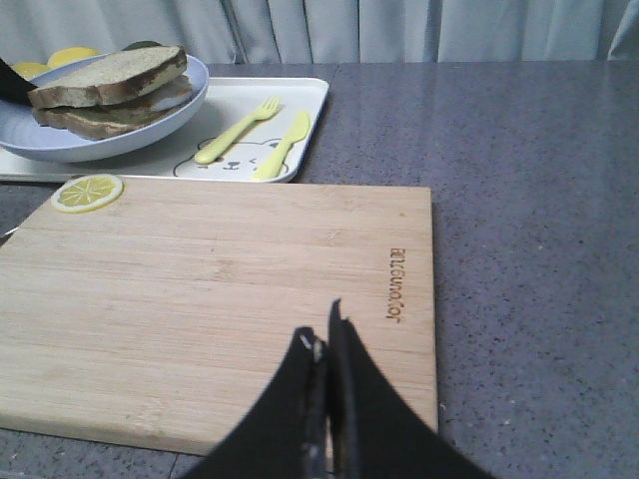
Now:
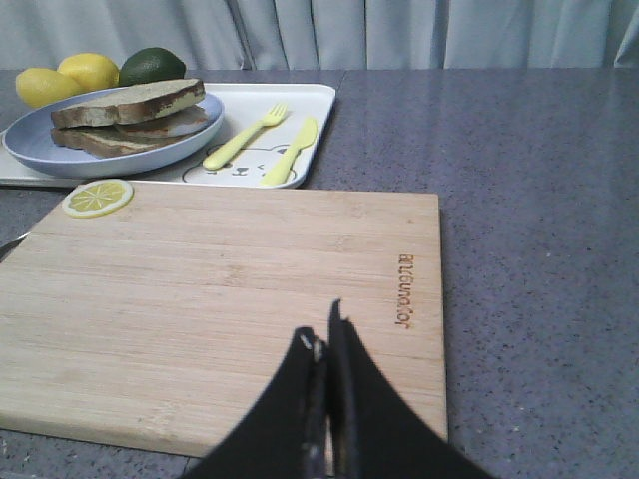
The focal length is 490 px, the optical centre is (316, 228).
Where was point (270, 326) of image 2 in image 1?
[260, 321]
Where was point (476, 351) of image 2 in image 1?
[468, 345]
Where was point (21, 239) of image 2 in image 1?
[9, 235]
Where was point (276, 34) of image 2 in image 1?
[268, 27]
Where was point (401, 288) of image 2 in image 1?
[393, 282]
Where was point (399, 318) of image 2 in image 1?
[390, 312]
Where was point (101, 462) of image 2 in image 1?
[89, 459]
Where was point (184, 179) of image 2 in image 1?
[175, 173]
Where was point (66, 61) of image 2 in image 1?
[56, 55]
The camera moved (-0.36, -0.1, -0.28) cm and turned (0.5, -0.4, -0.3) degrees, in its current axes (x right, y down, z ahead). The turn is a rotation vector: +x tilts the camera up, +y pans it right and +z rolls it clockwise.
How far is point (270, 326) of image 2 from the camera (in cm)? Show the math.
In image 1: (260, 321)
Lens distortion: small
Without the rotation = (260, 321) rotated by (-0.5, 0.4, 0.3) degrees = (263, 325)
Parallax in x = 263 - 270 = -7 px, too small to triangulate
Estimated depth ≈ 30.1 cm
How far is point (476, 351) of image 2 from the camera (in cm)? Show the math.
In image 1: (468, 345)
Lens distortion: small
Without the rotation = (468, 345) rotated by (-0.5, 0.4, 0.3) degrees = (471, 351)
Parallax in x = 471 - 476 = -5 px, too small to triangulate
Estimated depth ≈ 29.6 cm
